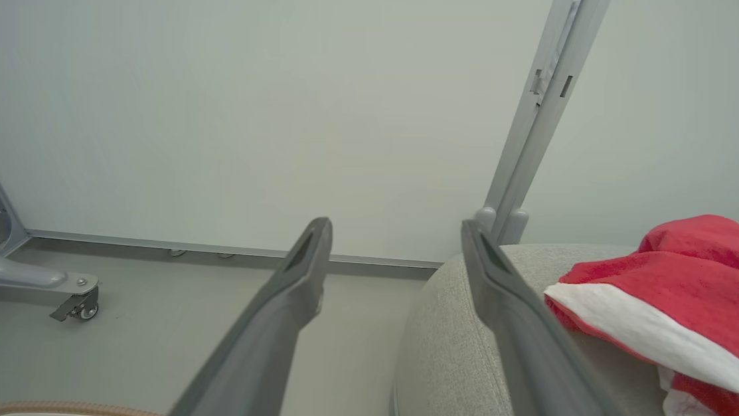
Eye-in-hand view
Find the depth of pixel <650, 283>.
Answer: Depth: 20.2 cm.
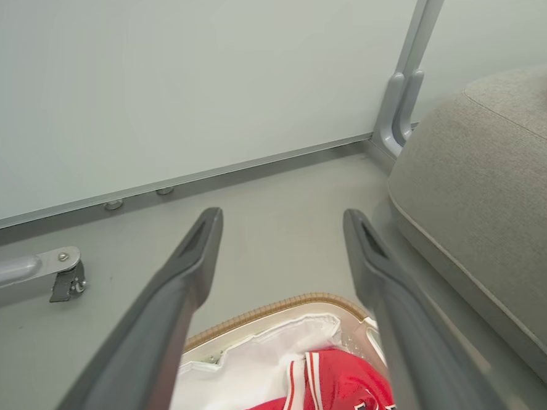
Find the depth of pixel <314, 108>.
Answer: Depth: 66.2 cm.
